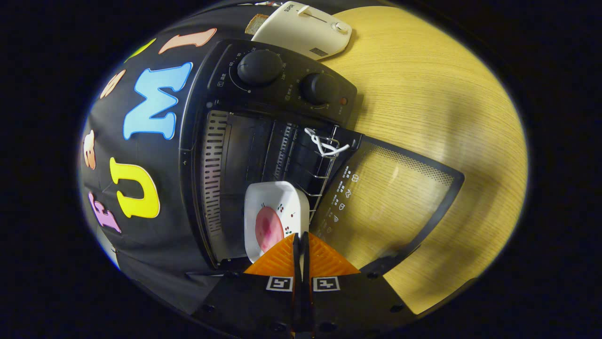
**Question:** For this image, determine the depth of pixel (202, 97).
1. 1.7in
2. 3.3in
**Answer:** 2. 3.3in

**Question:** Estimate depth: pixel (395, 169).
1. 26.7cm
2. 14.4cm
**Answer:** 2. 14.4cm

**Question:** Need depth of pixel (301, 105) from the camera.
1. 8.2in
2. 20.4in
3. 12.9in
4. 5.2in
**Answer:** 4. 5.2in

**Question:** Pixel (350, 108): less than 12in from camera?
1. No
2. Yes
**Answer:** 2. Yes

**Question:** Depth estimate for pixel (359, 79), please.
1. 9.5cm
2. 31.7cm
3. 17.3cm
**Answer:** 3. 17.3cm

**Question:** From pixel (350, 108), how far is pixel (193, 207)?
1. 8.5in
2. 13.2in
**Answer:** 1. 8.5in

